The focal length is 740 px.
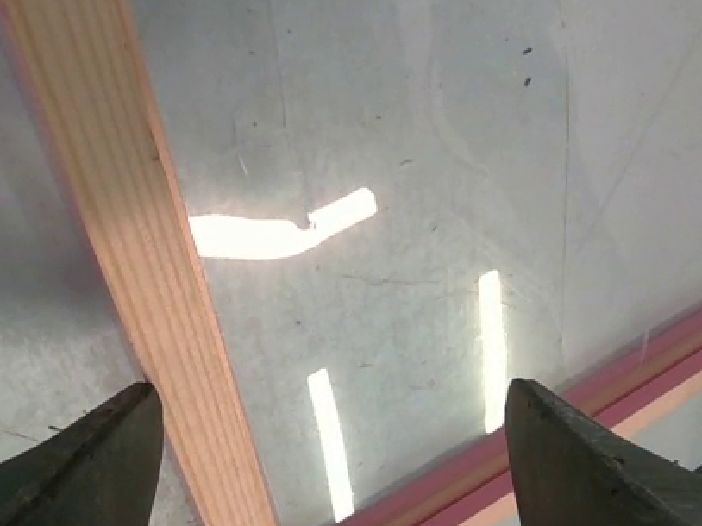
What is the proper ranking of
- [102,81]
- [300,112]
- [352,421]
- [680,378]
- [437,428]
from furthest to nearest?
[680,378] > [437,428] > [352,421] > [300,112] > [102,81]

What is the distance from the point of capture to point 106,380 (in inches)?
6.37

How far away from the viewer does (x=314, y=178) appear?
0.543ft

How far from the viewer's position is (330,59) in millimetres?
153

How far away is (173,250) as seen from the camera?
0.138m

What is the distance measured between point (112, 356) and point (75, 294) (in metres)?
0.019

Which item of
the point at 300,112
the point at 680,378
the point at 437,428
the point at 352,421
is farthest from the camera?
the point at 680,378

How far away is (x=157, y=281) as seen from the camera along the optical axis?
14.0cm

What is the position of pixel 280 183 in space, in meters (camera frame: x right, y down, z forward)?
(-0.015, -0.017, 0.161)

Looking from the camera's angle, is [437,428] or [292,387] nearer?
[292,387]

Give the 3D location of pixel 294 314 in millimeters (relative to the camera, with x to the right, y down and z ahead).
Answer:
(-14, 13, 183)

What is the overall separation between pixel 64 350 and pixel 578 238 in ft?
0.509

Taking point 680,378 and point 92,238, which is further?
point 680,378

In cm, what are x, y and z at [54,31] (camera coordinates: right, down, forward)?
(-4.4, -3.4, 11.1)

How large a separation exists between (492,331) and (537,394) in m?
0.103

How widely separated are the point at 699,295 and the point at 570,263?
0.093 m

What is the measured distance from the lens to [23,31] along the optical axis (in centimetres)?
10.9

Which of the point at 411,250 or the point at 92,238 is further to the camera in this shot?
the point at 411,250

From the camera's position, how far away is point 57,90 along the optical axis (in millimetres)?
114

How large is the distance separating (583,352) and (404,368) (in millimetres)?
87

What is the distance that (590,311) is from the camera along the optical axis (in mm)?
259

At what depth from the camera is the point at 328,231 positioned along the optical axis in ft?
0.577

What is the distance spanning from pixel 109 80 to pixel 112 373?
7.1 centimetres
